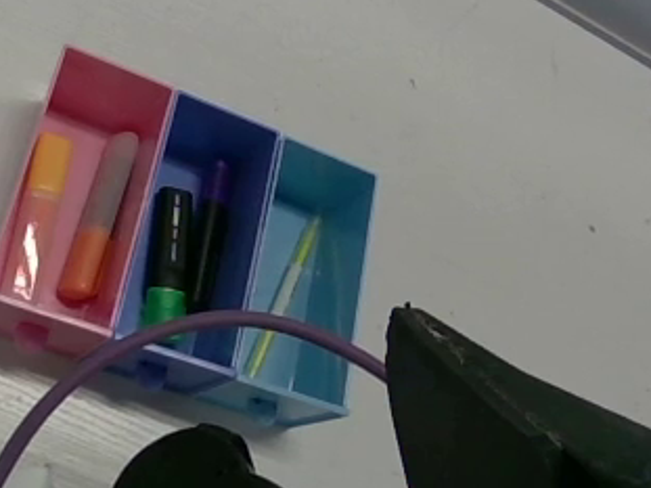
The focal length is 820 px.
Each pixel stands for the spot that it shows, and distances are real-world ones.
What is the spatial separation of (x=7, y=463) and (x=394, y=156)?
0.45m

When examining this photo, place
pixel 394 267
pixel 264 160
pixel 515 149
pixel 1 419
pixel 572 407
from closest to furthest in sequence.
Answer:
1. pixel 572 407
2. pixel 1 419
3. pixel 264 160
4. pixel 394 267
5. pixel 515 149

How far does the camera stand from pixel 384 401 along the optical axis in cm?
59.8

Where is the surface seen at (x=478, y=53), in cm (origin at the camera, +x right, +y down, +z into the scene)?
(13.4, -17.1, 76.7)

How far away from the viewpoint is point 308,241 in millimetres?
596

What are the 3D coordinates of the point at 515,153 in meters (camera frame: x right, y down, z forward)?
(0.161, -0.078, 0.748)

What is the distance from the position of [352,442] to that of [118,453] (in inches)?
6.57

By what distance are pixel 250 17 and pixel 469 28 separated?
0.744 feet

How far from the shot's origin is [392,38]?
0.72 metres

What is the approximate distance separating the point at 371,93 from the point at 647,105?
0.33 metres

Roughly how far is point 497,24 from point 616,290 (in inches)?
10.31

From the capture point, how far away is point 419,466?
133 millimetres

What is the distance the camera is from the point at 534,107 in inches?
30.72

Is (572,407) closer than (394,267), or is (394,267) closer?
(572,407)

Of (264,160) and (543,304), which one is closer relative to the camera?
(264,160)

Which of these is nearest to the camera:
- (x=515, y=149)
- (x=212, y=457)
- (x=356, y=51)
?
(x=212, y=457)

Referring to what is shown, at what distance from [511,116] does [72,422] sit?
476 millimetres

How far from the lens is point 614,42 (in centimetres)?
87.6

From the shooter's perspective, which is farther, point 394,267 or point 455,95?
point 455,95

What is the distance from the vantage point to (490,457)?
0.340 ft

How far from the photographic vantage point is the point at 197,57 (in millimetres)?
610

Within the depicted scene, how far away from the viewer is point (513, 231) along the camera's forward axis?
716mm

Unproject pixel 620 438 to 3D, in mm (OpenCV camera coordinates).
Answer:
(30, 20, 92)
